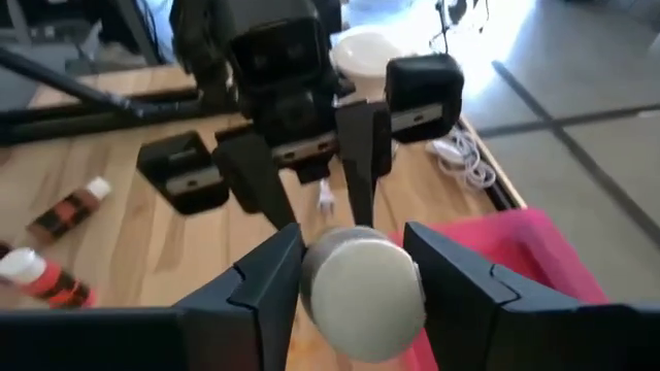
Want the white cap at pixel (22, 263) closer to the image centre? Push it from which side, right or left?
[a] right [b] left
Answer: [b]
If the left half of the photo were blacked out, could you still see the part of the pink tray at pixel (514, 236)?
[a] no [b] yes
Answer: [b]
